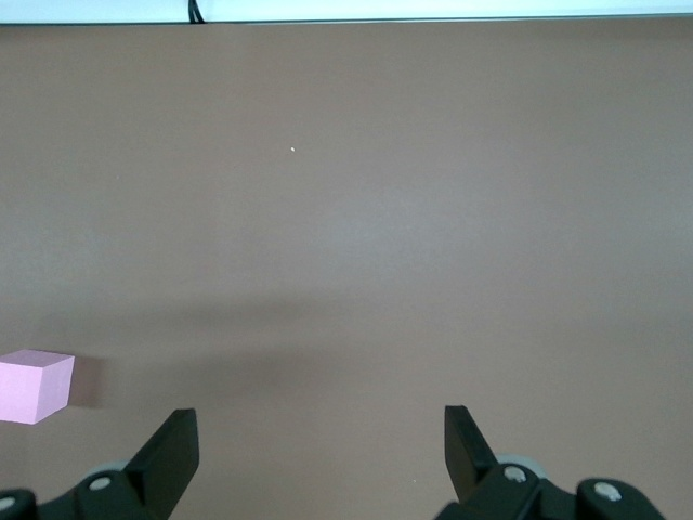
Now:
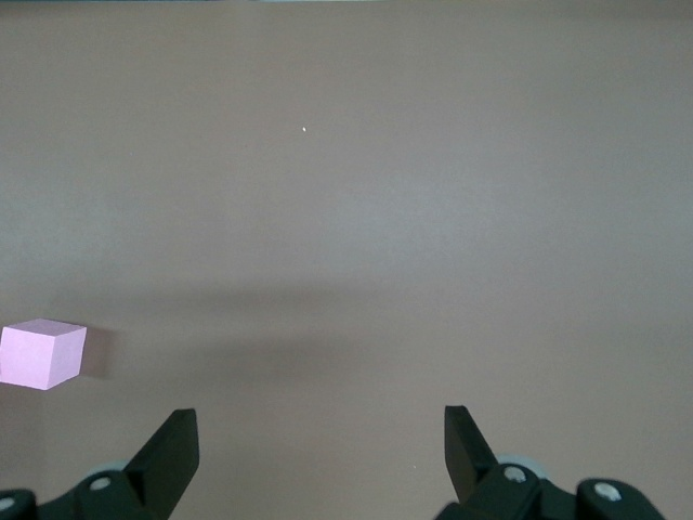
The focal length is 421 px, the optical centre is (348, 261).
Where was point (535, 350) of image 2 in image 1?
[526, 358]
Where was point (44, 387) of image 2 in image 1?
[32, 421]
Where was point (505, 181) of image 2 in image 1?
[490, 194]
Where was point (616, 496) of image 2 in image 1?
on the gripper
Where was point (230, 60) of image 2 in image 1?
[216, 82]
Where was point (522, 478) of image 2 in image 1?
on the gripper
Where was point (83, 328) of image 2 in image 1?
[71, 357]
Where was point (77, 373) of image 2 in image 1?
[65, 404]
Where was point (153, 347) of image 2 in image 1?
[145, 373]
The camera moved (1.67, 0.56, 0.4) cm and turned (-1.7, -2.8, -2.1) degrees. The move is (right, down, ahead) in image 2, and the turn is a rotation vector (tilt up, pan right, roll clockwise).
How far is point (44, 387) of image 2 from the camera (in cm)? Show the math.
In image 1: (32, 421)
Lens distortion: small
Without the rotation = (32, 421) rotated by (1.7, 2.8, 2.1) degrees = (61, 391)
Shift in x = 61 - 44 = 17 px
Pixels from centre = 61 - 348 = -287 px
Depth = (focal length × move right - pixels from centre × move ahead) / shift = (421 × 1.67 - (-287) × 0.4) / 17 = (703.07 - (-114.8)) / 17 = 817.87 / 17 = 48.1 cm
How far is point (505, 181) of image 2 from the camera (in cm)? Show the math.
In image 1: (490, 194)
Lens distortion: small
Without the rotation = (490, 194) rotated by (1.7, 2.8, 2.1) degrees = (517, 186)
Shift in x = 517 - 505 = 12 px
Pixels from centre = 517 - 348 = 169 px
Depth = (focal length × move right - pixels from centre × move ahead) / shift = (421 × 1.67 - 169 × 0.4) / 12 = (703.07 - 67.6) / 12 = 635.47 / 12 = 53.0 cm
